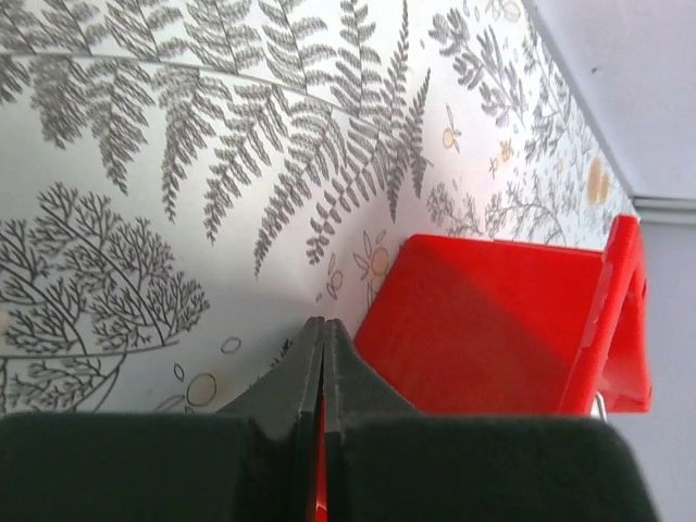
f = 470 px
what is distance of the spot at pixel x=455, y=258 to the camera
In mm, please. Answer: 170 mm.
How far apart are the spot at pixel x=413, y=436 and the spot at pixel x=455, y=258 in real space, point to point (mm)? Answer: 143 mm.
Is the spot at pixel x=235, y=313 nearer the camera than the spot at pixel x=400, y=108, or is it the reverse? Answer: The spot at pixel x=235, y=313.
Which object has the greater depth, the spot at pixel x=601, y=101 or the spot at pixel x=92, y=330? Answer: The spot at pixel x=601, y=101.
